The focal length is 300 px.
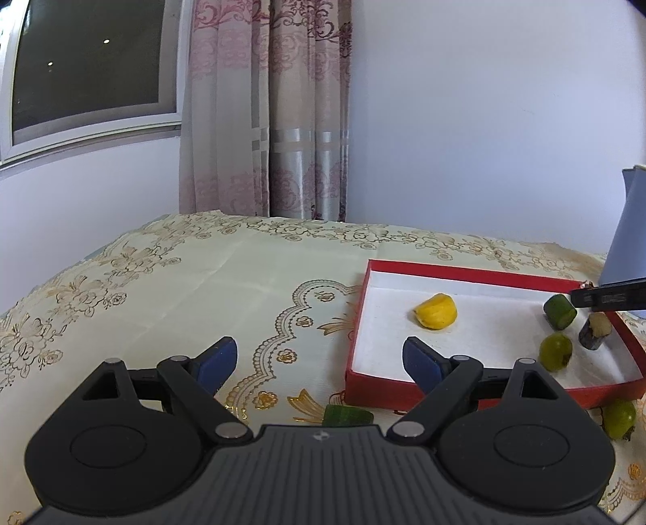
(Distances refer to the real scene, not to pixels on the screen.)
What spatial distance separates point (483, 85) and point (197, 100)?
36.66 inches

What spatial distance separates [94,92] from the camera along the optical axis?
54.4 cm

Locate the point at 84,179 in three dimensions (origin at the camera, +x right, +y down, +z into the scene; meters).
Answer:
(-0.631, -0.237, 0.597)

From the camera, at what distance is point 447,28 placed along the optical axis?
0.777 meters

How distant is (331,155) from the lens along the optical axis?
1.011m

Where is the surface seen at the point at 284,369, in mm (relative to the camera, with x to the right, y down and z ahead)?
(-30, 83, 237)

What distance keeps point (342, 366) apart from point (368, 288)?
0.390 ft

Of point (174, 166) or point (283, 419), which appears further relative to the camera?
point (174, 166)

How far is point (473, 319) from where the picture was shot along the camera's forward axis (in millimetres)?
291

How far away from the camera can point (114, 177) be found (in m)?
0.669

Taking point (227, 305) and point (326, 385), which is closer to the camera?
point (326, 385)

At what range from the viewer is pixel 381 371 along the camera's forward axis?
23.2 cm

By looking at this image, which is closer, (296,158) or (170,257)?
(170,257)

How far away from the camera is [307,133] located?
83.7 centimetres

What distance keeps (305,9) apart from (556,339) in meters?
0.974

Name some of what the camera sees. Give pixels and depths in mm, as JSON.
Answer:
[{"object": "patterned tablecloth", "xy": [181, 291], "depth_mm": 340}]

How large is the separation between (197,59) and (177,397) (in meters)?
0.871

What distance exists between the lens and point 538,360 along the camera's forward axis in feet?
0.744
